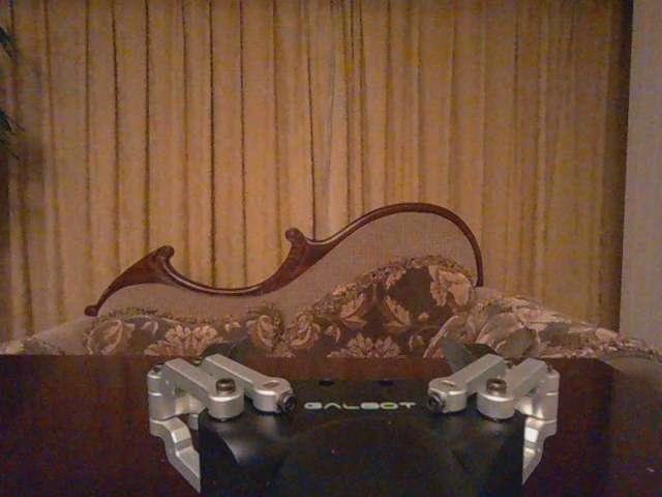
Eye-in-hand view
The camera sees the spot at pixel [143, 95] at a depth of 2.2 m.
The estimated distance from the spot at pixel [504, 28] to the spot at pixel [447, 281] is 1.6 m.
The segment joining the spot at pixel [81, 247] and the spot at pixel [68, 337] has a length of 1.0 m.
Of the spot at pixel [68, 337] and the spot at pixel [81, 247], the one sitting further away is the spot at pixel [81, 247].
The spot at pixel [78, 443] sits 0.3 m from the camera.
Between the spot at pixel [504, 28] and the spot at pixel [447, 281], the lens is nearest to the spot at pixel [447, 281].
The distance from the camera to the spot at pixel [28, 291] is 2.3 m.
